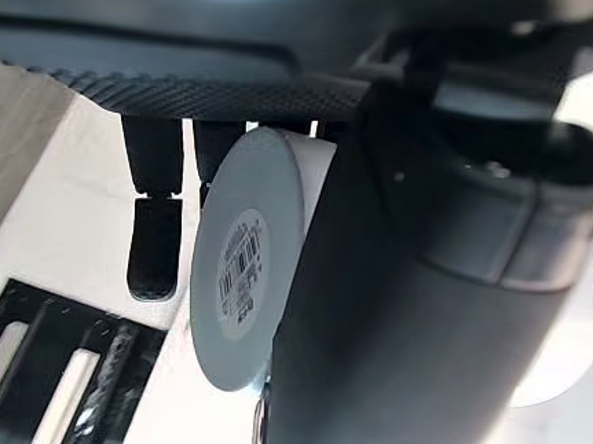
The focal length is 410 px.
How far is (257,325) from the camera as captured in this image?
0.303 feet

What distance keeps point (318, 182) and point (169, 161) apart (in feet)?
0.247

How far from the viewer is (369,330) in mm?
54

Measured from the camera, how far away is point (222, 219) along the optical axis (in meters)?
0.122

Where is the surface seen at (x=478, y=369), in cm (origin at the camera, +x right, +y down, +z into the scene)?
(2.3, 1.9, 5.5)

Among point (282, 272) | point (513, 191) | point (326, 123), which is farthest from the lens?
point (326, 123)

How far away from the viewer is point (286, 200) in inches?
3.51

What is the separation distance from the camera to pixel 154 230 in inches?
5.80

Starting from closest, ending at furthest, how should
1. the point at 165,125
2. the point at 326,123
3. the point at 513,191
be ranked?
the point at 513,191, the point at 326,123, the point at 165,125

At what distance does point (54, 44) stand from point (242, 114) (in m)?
0.059

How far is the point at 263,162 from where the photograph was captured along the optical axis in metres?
0.104

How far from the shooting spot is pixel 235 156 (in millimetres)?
120

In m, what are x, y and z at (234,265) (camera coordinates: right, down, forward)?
(-0.017, 0.012, 0.110)

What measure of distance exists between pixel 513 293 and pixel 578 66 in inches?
1.15

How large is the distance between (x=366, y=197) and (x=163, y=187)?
11.1cm

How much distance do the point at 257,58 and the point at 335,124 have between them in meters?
0.056

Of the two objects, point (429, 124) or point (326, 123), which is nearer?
point (429, 124)

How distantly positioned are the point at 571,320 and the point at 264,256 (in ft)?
0.248

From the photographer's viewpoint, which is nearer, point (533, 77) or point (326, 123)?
point (533, 77)

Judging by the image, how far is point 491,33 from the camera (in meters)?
0.051

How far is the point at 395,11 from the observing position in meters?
0.047

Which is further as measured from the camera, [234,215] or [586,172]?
[234,215]

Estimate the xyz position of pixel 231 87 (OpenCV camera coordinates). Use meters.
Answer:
(-0.012, -0.025, 0.077)
